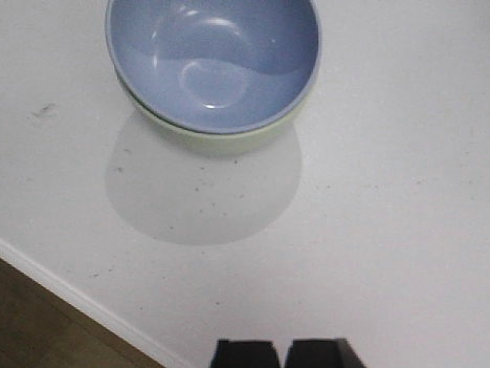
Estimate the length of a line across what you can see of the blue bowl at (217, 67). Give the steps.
Real span ≈ 12.6 cm
Edge pixels: (115, 67), (316, 67)
Span in pixels = 316 - 115 = 201 px
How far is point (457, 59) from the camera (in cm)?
43.1
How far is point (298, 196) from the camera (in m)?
0.369
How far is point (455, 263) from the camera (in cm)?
35.9
